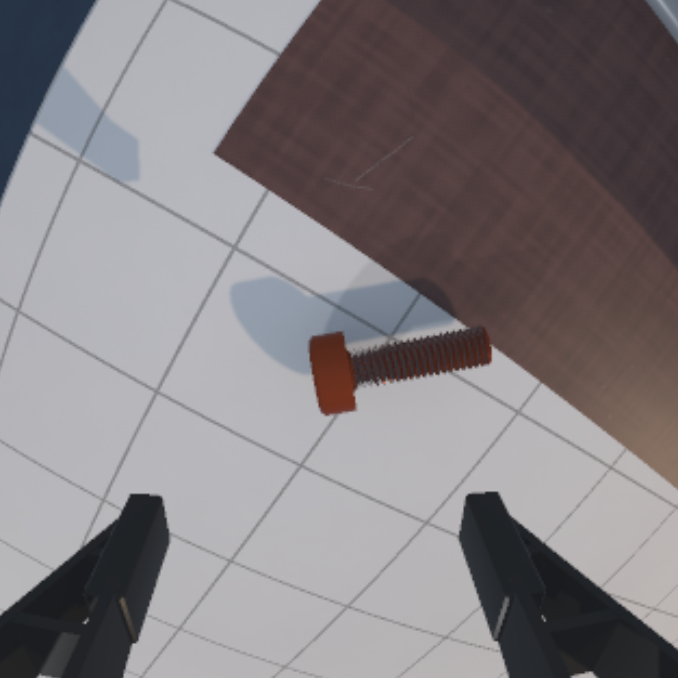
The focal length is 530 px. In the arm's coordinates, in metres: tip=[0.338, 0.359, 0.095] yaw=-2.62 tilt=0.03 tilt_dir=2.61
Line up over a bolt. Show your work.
Bolt: pixel (388, 362)
Where the gripper would land: (310, 365)
Error right in the image ≈ 0.021 m
Error up in the image ≈ 0.006 m
Image right, in the arm's axes = (cos(yaw), sin(yaw)) = (cos(-2.62), sin(-2.62)) = (-0.867, -0.498)
Image up, in the arm's axes = (-sin(yaw), cos(yaw)) = (0.498, -0.867)
Move = error right · image right + error up · image up = 0.021 · (-0.867, -0.498) + 0.006 · (0.498, -0.867) = (-0.015, -0.016) m
Goal = tip + move = (0.338, 0.359) + (-0.015, -0.016) = (0.323, 0.343) m
Distance to move = √((-0.015)² + (-0.016)²) = 0.022 m
Lined up to begin with (within 0.02 m)? 0.022 ≥ 0.02, so no
